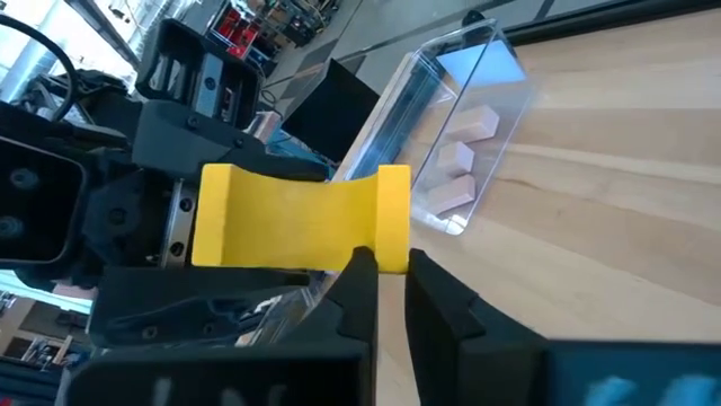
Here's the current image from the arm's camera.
- distance camera pixel column 19, row 196
a. 9.2 inches
b. 2.9 inches
c. 5.2 inches
- c
- What's the depth of pixel column 397, row 342 in this frame?
a. 38.5 inches
b. 16.1 inches
c. 10.4 inches
d. 24.9 inches
- b
- What's the distance from my viewpoint to pixel column 518, row 90?
a. 5.9 inches
b. 9.9 inches
c. 16.8 inches
- c
- I want the one farther from the camera, pixel column 398, row 121 or pixel column 30, row 325.
a. pixel column 398, row 121
b. pixel column 30, row 325
- b
- How far away does pixel column 72, row 17 sit from the point where this was shot?
a. 83.5 inches
b. 151.2 inches
- b
- Pixel column 437, row 131 closer than 40 inches to the lens?
a. Yes
b. No
- a
